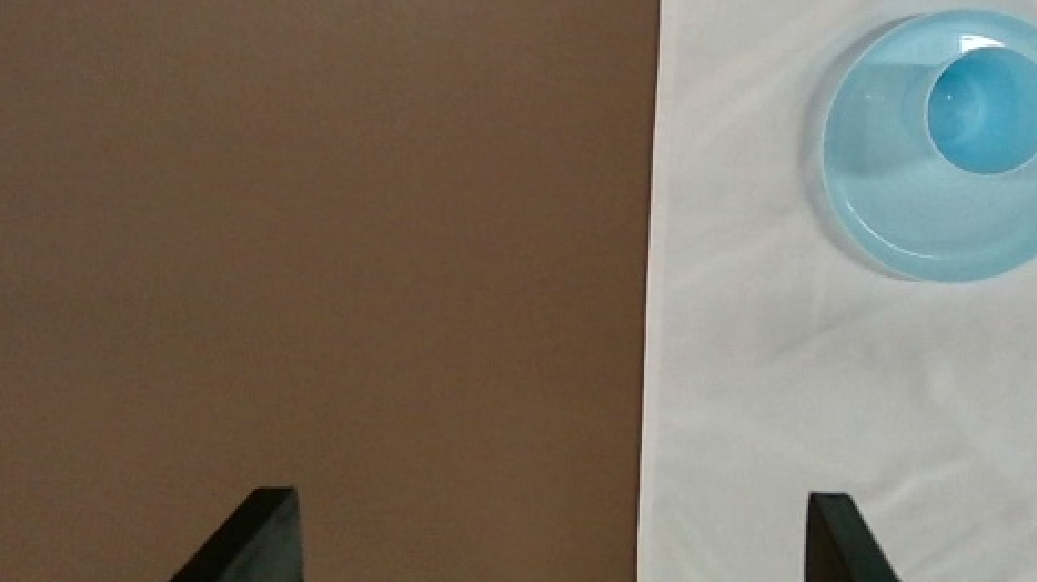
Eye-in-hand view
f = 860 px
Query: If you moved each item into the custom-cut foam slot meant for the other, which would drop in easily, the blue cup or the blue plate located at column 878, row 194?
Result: the blue cup
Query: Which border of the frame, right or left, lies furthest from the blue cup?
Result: left
